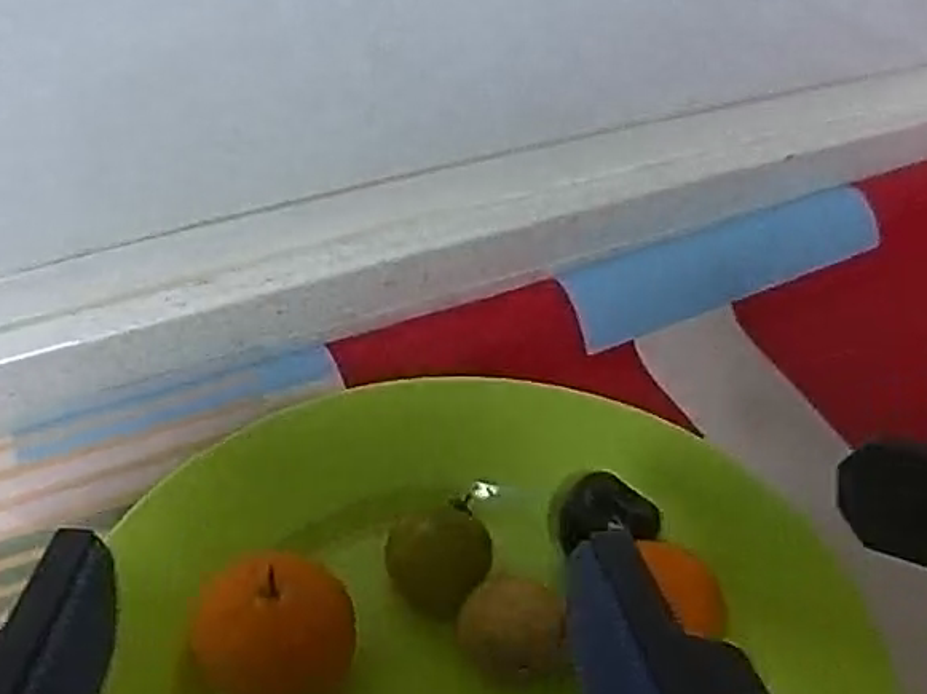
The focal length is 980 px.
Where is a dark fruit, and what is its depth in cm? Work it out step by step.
Position in the image: (436, 554)
Endpoints: (402, 596), (471, 511)
Size in the image = sqrt((471 - 402)^2 + (596 - 511)^2) = 109 px
True size: about 2.8 cm
Distance from the camera = focal length * true size / size in the image = 980 * 2.8 / 109 = 25.2 cm
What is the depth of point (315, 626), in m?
0.22
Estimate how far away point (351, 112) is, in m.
0.29
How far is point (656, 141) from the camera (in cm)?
34.0
